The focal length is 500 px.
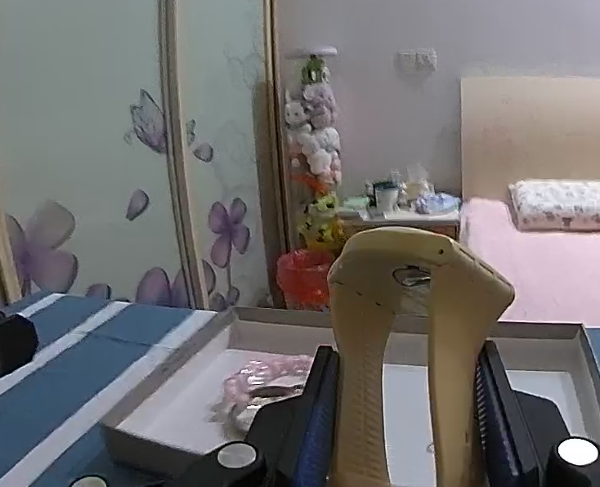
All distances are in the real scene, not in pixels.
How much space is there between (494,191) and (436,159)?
1.013 ft

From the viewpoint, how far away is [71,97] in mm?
1209

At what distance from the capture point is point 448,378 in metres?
0.097

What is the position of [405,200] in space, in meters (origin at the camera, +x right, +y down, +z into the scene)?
(0.456, -0.187, 2.151)

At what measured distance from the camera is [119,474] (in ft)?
1.017

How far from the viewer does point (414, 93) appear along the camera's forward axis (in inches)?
86.30

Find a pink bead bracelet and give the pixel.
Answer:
[266, 384]

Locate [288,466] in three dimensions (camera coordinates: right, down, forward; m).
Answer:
(-0.003, 0.036, 0.077)

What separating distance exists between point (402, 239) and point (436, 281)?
0.013 metres

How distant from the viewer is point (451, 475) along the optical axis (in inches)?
3.44

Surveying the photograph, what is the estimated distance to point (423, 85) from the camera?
2.170 metres

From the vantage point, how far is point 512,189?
1959mm

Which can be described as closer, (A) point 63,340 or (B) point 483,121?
(A) point 63,340

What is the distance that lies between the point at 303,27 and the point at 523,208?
4.417 feet

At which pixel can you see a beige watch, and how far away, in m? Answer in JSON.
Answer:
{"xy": [409, 421], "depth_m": 0.341}

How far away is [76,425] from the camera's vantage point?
14.45 inches

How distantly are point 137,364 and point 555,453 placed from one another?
0.453 meters

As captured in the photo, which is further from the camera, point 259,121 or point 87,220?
point 259,121
